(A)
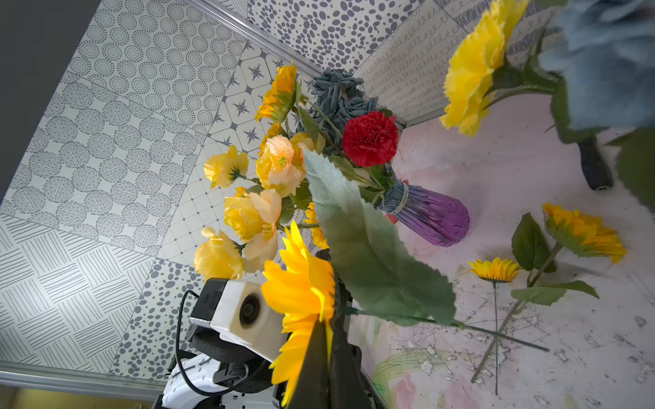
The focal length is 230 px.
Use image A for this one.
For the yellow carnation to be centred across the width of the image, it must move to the left.
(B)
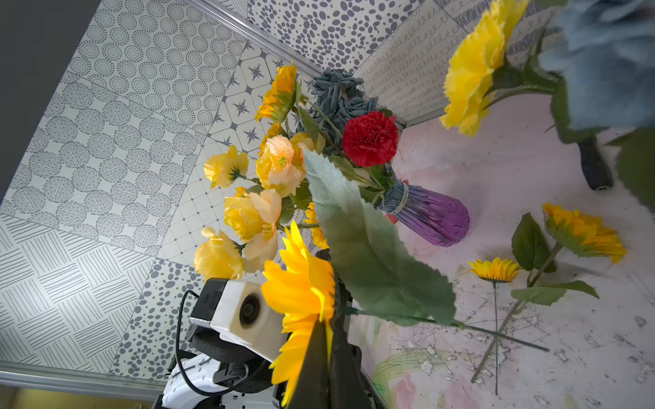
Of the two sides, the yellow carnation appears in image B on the right.
